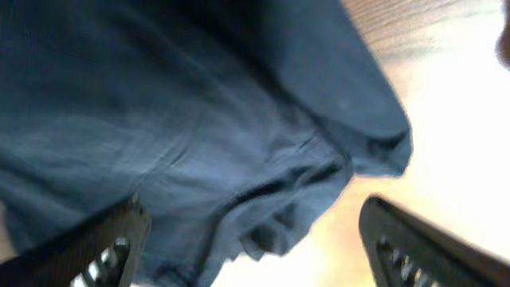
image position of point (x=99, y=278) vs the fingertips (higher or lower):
Lower
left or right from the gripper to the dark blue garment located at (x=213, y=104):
Left
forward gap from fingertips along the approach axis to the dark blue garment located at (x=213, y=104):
3.3 inches
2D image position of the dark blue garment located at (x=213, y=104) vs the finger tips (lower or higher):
Higher
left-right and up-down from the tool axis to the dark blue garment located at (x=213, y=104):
Left 1.0 inches, up 1.0 inches
